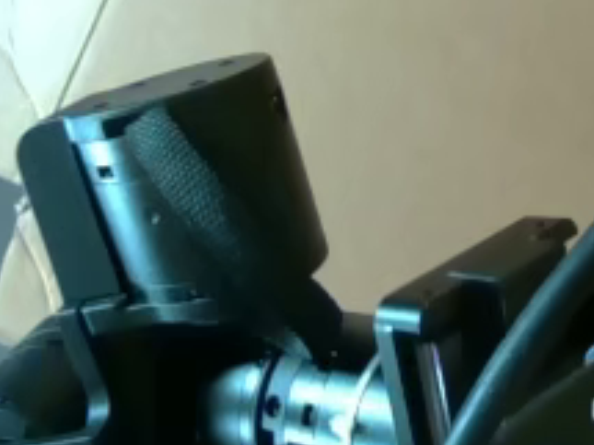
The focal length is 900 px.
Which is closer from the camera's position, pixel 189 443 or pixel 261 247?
pixel 261 247

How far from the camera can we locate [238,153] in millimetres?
225

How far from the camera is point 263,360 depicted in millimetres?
246

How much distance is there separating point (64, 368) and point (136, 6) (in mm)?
758

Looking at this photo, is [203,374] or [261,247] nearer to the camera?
[261,247]

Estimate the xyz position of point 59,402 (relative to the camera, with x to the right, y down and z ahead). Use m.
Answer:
(-0.067, 0.051, 0.263)

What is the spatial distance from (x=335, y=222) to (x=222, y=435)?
0.710m

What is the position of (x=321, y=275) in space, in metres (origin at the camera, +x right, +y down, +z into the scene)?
(0.029, 0.057, 0.955)

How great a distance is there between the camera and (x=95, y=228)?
0.239 m

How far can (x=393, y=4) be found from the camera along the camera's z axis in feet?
3.110

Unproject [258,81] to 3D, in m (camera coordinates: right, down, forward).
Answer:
(-0.009, -0.035, 0.231)

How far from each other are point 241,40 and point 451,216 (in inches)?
11.30

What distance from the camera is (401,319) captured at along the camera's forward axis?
17.7 cm

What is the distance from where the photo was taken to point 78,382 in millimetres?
268

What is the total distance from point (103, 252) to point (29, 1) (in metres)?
0.813

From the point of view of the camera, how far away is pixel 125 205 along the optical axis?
9.09 inches

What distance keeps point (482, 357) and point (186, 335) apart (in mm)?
96

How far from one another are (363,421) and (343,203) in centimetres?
74.7

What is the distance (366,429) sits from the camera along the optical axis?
0.689ft

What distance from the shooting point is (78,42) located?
981 mm
